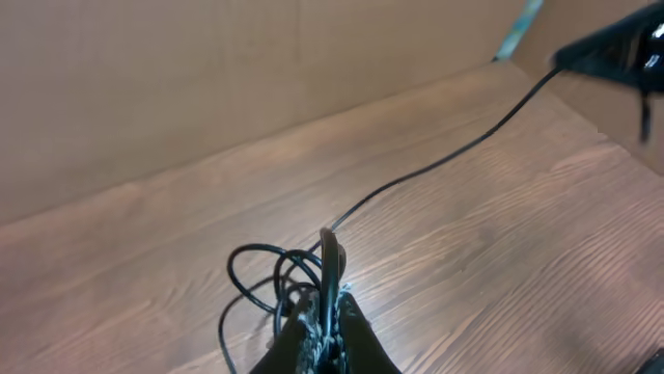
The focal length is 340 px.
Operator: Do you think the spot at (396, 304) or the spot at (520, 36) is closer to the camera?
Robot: spot at (396, 304)
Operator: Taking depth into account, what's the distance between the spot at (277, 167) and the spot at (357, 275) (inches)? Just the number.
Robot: 11.4
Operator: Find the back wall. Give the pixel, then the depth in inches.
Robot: (208, 84), 24.1 inches
